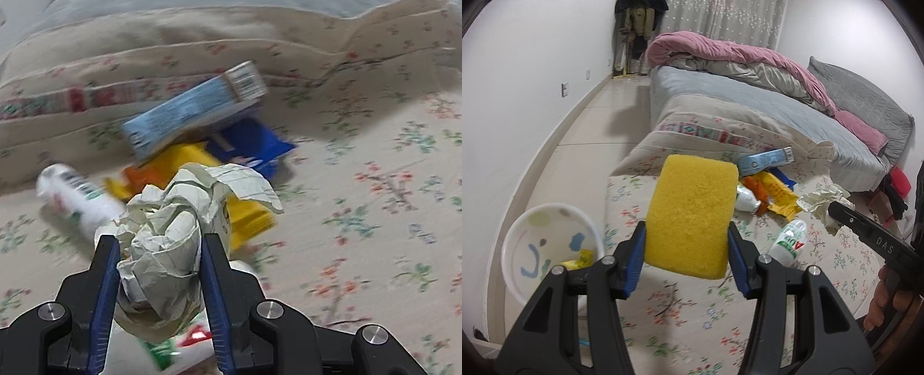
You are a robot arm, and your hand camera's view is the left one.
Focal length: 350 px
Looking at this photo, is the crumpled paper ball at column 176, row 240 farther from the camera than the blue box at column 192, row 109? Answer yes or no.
no
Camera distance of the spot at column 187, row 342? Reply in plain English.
Maybe 18.9 centimeters.
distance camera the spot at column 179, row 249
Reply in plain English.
Depth: 11.4 centimeters.
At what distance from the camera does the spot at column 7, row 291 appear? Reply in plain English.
Estimated at 24.1 centimeters.
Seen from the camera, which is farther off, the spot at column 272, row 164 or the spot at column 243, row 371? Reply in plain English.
My answer is the spot at column 272, row 164.
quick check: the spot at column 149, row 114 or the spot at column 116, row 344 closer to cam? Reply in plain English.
The spot at column 116, row 344, by the look of it.
